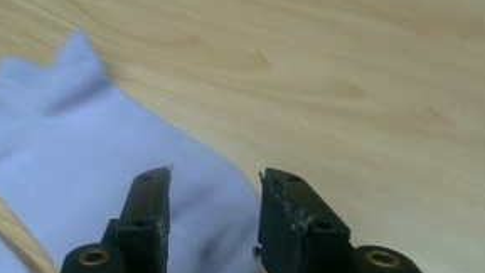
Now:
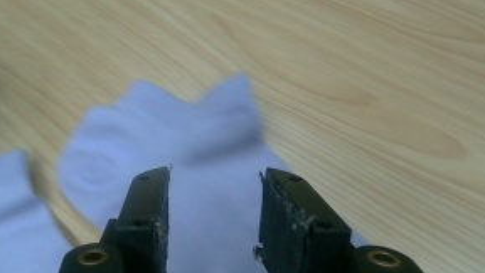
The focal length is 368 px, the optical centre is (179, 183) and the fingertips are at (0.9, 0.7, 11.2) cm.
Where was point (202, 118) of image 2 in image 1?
[60, 77]
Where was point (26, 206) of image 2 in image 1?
out of view
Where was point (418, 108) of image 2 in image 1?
[233, 39]
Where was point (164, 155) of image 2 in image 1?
[30, 113]
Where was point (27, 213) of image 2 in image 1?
out of view
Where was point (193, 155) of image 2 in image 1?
[53, 107]
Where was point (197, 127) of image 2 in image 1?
[56, 84]
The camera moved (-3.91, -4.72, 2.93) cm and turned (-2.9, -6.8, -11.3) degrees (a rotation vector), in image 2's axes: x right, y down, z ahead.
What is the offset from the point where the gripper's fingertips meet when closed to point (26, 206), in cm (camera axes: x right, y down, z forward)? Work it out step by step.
Match in image 1: out of view, so can't triangulate
Depth ≈ 16.6 cm
Right of the camera = (x − centre x) × depth ÷ focal length = (26 − 179) × 16.6 ÷ 368 = -6.9 cm
Down from the camera = (y − centre y) × depth ÷ focal length = (206 − 183) × 16.6 ÷ 368 = 1.0 cm
Offset = (right, down, depth) − fingertips = (-6.9, 1.0, 16.6) − (0.9, 0.7, 11.2) = (-7.8, 0.3, 5.4) cm
Between the fingers? no
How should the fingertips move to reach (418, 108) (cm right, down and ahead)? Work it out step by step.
Match in image 1: (233, 39)
Lens distortion: small
Without the rotation = (233, 39) rotated by (2.9, 6.8, 11.3) degrees = (311, 31)
Disparity in x = 311 − 418 = -107 px
Pixels from centre = 311 − 179 = 132 px
Depth = (focal length × move right − pixels from centre × move ahead) ÷ disparity = (368 × (-3.91) − 132 × 2.93) ÷ (-107) = (-1438.88 − 386.76) ÷ (-107) = -1825.64 ÷ (-107) = 17.1 cm
Right of the camera = (x − centre x) × depth ÷ focal length = (418 − 179) × 17.1 ÷ 368 = 11.1 cm
Down from the camera = (y − centre y) × depth ÷ focal length = (108 − 183) × 17.1 ÷ 368 = -3.5 cm
Offset = (right, down, depth) − fingertips = (11.1, -3.5, 17.1) − (0.9, 0.7, 11.2) = (10.2, -4.2, 5.9) cm
Between the fingers? no
